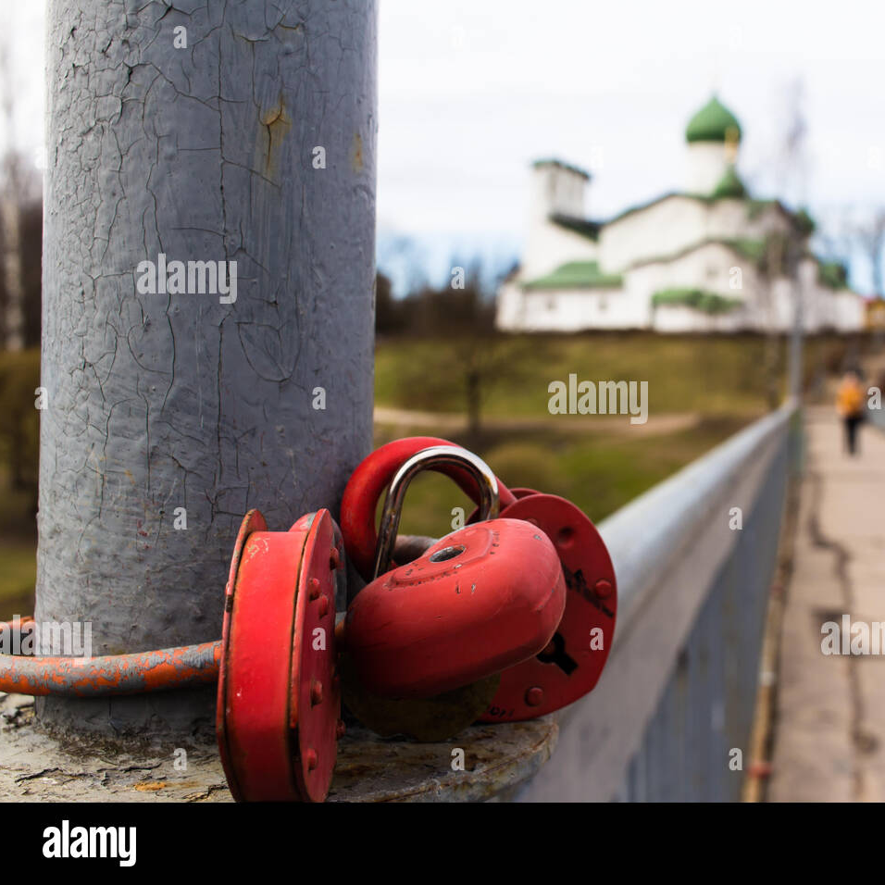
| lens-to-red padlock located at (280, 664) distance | 376 millimeters |
